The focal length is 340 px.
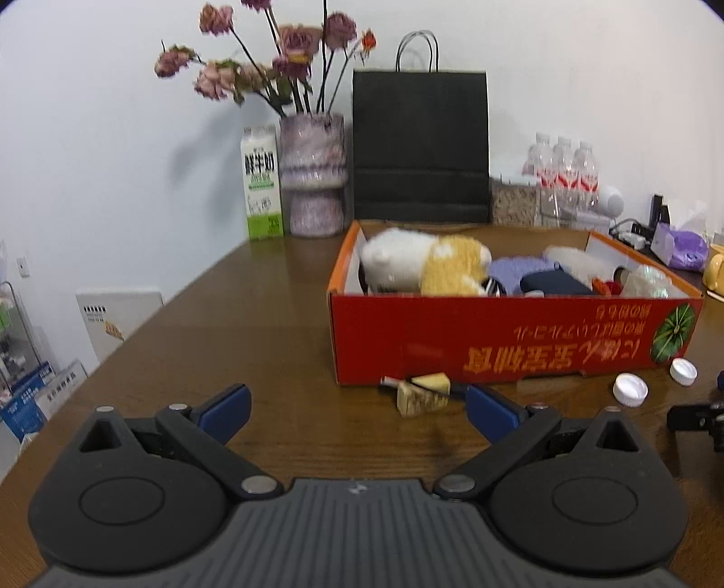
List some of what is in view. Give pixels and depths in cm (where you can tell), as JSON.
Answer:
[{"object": "black cable", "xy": [457, 391]}, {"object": "milk carton", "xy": [263, 181], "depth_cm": 62.0}, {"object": "red cardboard box", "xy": [512, 344], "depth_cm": 20.4}, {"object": "black paper bag", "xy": [421, 145], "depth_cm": 56.2}, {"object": "white-and-yellow plush toy", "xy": [426, 267], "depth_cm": 28.5}]

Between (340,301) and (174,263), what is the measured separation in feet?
2.582

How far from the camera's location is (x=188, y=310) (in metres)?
0.361

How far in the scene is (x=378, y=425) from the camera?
0.198 meters

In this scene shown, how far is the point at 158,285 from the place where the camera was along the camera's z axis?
0.841m

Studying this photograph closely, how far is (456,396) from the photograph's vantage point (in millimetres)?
214

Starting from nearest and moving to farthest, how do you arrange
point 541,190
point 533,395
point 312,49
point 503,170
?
point 533,395
point 312,49
point 541,190
point 503,170

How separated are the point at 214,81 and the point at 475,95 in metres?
0.455

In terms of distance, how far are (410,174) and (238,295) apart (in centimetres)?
38.1

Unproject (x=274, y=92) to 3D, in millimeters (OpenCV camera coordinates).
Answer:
(-155, -389, 521)

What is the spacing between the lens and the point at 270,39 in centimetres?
56.8

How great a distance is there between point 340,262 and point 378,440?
133 mm

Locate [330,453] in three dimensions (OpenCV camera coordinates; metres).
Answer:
(-0.016, 0.086, 0.179)

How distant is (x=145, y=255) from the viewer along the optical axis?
31.77 inches

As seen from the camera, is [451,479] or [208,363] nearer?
[451,479]

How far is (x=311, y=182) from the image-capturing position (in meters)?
0.590

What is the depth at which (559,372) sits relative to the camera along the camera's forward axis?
215mm

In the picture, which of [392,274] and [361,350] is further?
[392,274]
